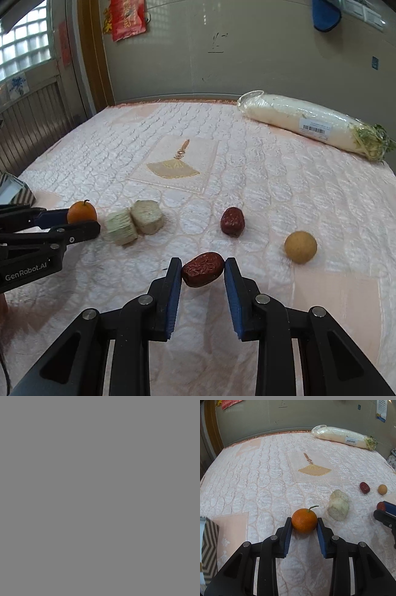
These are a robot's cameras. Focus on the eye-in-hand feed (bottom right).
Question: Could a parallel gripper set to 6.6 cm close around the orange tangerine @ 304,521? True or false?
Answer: True.

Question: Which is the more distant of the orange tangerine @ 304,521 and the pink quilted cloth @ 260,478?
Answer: The pink quilted cloth.

